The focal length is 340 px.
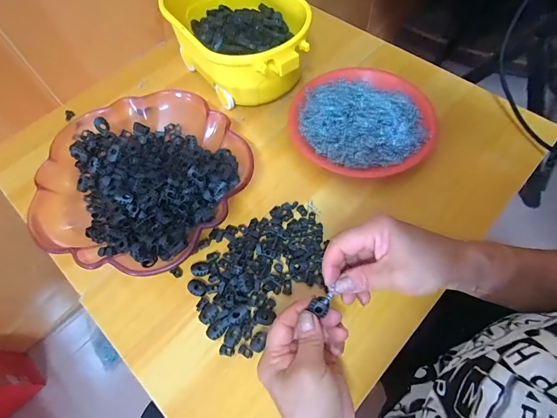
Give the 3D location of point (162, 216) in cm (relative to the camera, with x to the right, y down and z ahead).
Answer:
(-13.3, 0.8, 39.1)

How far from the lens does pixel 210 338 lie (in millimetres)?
357

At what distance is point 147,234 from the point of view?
0.386m

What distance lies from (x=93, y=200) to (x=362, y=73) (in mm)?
418

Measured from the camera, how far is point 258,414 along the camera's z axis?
338 millimetres

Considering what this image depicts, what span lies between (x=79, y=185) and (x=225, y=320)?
10.10 inches

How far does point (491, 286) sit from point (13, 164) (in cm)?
60.7

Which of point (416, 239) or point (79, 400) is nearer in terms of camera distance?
point (416, 239)

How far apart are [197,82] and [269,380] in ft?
1.510

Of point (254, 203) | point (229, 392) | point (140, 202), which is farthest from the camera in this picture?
point (254, 203)

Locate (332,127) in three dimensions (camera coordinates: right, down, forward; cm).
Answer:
(7.4, -11.2, 46.6)

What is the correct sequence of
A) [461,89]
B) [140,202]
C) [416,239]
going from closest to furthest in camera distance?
[416,239]
[140,202]
[461,89]

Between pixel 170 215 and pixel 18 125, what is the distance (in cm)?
32.5

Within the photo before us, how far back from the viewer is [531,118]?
0.482 meters

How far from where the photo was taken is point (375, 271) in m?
0.283

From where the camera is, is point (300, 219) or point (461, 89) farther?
point (461, 89)

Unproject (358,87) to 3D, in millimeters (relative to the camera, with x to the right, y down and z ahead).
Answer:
(117, -179, 500)

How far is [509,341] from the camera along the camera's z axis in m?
0.247

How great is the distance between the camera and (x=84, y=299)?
0.389 m

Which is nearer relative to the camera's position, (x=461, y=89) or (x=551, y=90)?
(x=461, y=89)

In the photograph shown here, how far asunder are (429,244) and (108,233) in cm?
34.8

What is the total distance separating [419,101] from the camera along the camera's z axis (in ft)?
1.544

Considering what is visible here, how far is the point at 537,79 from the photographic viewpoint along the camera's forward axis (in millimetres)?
1166
